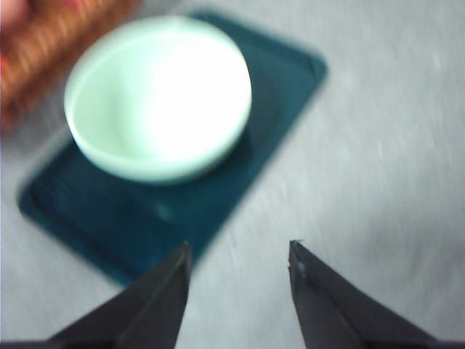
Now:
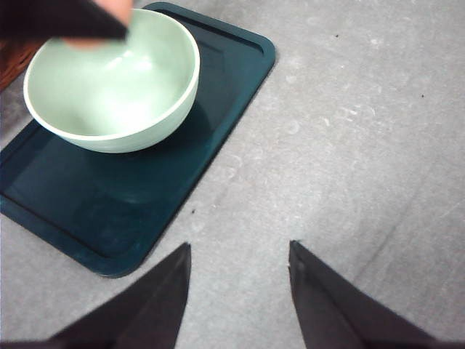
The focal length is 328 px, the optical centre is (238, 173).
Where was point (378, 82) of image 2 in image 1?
[438, 104]
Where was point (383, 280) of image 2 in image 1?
[433, 331]
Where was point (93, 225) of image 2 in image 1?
[132, 250]
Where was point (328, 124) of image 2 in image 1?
[381, 151]
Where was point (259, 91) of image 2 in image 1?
[305, 108]
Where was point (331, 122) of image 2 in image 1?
[384, 148]
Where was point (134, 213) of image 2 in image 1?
[172, 240]
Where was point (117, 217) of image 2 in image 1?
[156, 242]
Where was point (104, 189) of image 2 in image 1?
[143, 211]
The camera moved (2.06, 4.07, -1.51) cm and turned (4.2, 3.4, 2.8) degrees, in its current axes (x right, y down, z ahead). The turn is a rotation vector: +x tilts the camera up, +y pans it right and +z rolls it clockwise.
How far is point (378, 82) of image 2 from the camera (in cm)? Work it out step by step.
Match in image 1: (438, 104)
Lens distortion: small
Corrected for the turn = (438, 104) rotated by (-4.2, -3.4, -2.8) degrees = (407, 122)
Parallax in y = 122 - 82 = 40 px
Pixels from centre = 122 - 173 = -51 px
Depth = (focal length * move down - pixels from centre * move ahead) / parallax = (328 * 4.07 - (-51) * (-1.51)) / 40 = (1334.96 - 77.01) / 40 = 1257.95 / 40 = 31.4 cm
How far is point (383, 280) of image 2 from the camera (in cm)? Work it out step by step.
Match in image 1: (433, 331)
Lens distortion: small
Corrected for the turn = (433, 331) rotated by (-4.2, -3.4, -2.8) degrees = (422, 346)
Parallax in y = 346 - 280 = 66 px
Pixels from centre = 346 - 173 = 173 px
Depth = (focal length * move down - pixels from centre * move ahead) / parallax = (328 * 4.07 - 173 * (-1.51)) / 66 = (1334.96 - (-261.23)) / 66 = 1596.19 / 66 = 24.2 cm
